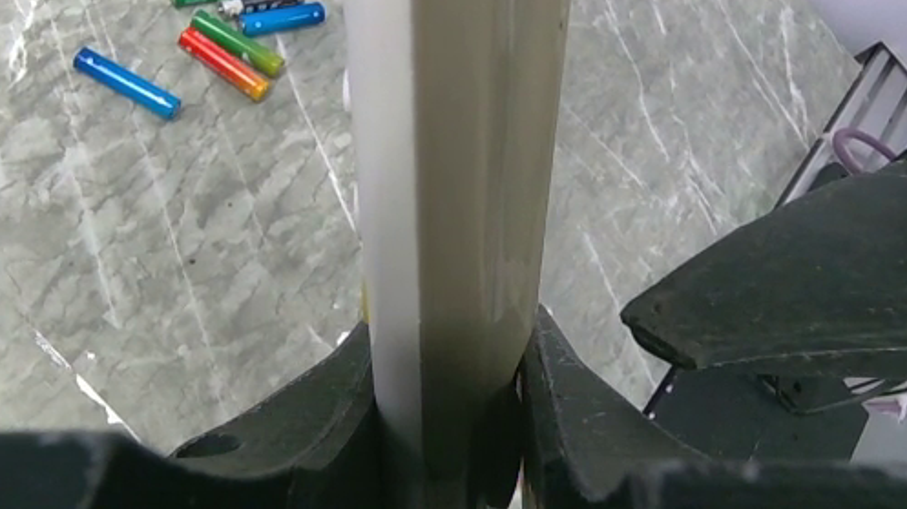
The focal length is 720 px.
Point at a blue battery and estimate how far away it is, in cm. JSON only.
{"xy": [93, 64], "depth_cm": 29.5}
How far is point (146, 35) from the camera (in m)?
0.32
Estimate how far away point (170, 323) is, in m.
0.28
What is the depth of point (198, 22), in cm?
32.4
